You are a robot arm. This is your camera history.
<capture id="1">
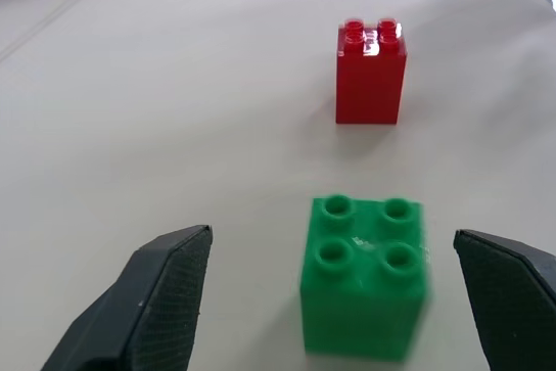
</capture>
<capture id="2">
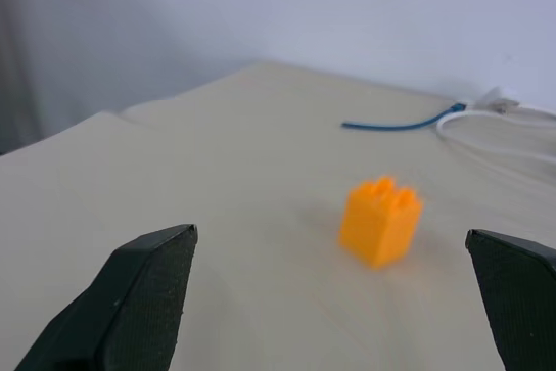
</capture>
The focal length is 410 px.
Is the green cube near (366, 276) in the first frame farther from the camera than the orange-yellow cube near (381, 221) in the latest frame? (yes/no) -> No.
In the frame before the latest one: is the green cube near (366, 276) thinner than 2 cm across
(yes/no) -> No.
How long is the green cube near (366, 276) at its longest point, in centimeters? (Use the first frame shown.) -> 4.7
